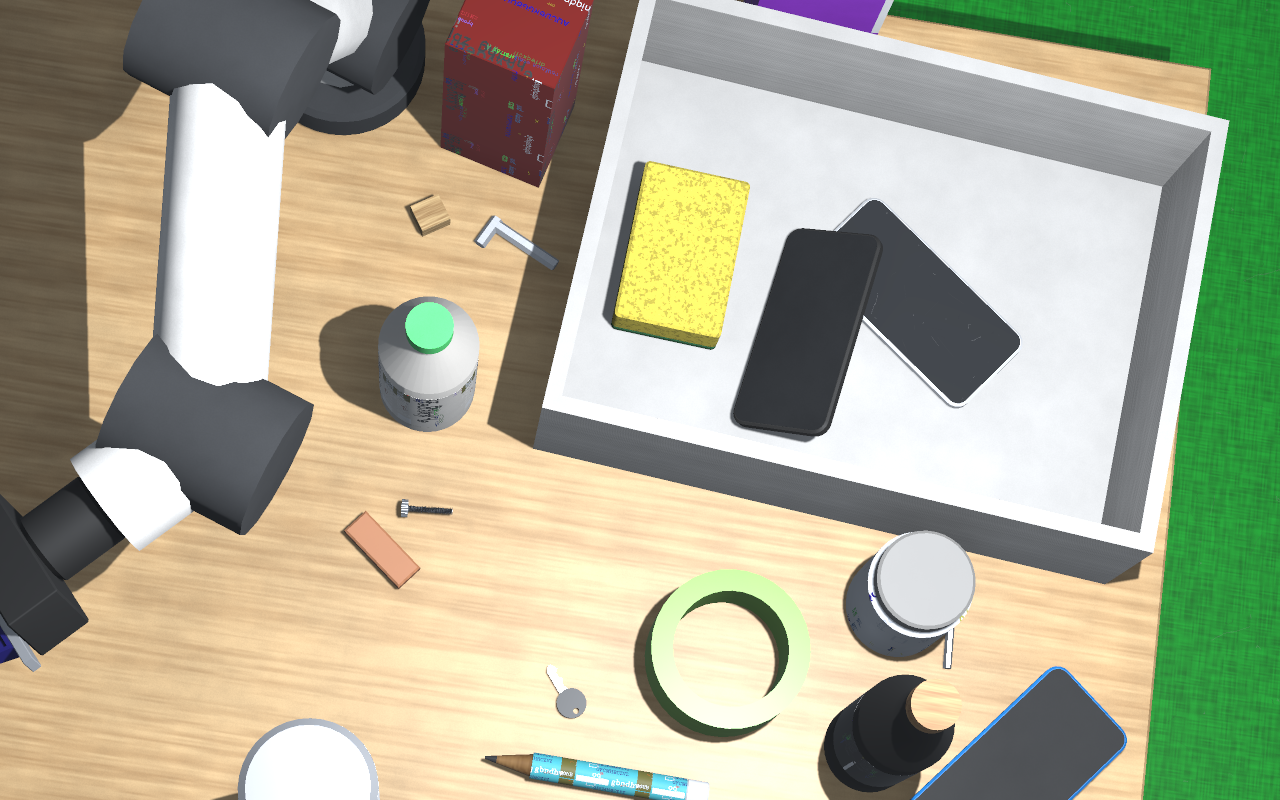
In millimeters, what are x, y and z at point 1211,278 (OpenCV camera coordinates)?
(578, -123, 2674)

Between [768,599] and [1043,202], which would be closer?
[768,599]

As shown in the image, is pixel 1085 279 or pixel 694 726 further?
pixel 1085 279

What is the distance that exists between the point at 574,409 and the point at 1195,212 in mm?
434

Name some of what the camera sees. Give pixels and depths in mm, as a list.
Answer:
- bolt [422,509]: 1762 mm

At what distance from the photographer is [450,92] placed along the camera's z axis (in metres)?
1.718

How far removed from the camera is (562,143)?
6.035 ft

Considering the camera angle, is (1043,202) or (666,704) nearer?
(666,704)

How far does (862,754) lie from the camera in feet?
5.378

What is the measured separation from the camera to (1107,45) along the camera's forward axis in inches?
107.24

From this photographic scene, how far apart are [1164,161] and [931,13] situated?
3.034 feet

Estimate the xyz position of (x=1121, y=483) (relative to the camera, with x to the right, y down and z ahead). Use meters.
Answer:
(0.323, 0.056, 1.772)

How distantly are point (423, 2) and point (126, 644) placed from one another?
466 millimetres

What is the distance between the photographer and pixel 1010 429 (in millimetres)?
1816

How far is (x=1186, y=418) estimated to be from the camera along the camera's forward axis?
2636mm

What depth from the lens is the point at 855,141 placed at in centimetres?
185.5

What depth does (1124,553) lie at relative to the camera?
170.1 cm

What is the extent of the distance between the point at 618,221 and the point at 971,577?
359mm
